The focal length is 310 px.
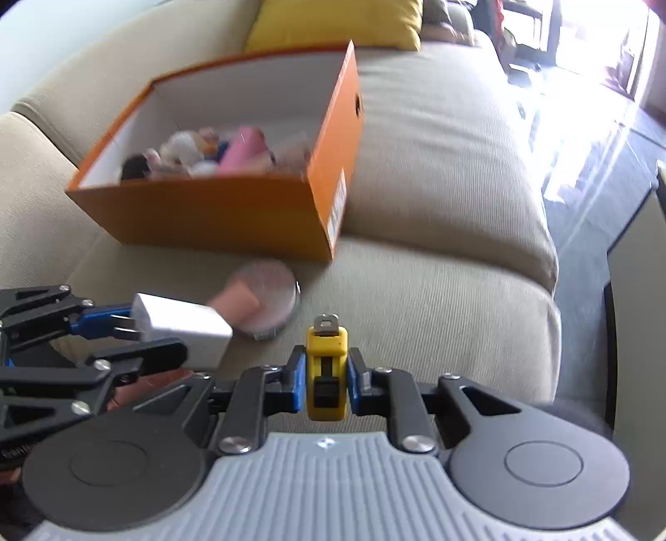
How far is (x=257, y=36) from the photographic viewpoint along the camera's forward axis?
58.5 cm

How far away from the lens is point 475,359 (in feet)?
0.710

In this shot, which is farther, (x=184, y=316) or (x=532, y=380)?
(x=532, y=380)

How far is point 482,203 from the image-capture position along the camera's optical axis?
0.950ft

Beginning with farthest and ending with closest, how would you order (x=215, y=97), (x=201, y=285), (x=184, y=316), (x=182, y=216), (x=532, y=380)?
(x=215, y=97), (x=201, y=285), (x=182, y=216), (x=532, y=380), (x=184, y=316)

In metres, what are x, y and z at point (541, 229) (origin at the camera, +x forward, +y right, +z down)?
(0.280, 0.232, -0.055)

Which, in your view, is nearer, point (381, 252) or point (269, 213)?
point (269, 213)

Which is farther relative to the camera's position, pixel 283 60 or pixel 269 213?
pixel 283 60

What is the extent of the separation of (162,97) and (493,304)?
0.485 metres

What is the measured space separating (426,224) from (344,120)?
0.413 feet

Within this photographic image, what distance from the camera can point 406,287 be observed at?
0.853 ft

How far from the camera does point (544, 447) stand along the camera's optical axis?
0.160 ft

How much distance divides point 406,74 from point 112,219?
49.9 cm

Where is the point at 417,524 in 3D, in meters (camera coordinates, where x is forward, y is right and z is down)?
(0.037, 0.014, 0.039)

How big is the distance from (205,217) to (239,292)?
0.069 metres

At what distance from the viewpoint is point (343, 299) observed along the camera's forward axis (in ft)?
0.846

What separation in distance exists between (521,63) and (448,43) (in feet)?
4.953

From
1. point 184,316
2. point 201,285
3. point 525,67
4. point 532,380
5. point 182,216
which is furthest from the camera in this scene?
point 525,67

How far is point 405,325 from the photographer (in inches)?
9.41

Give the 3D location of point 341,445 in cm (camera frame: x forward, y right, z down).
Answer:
(5.7, 0.2, 3.4)

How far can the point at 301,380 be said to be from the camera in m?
0.103

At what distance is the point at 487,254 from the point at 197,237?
0.923 feet

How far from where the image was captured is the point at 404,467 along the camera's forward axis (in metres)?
0.050
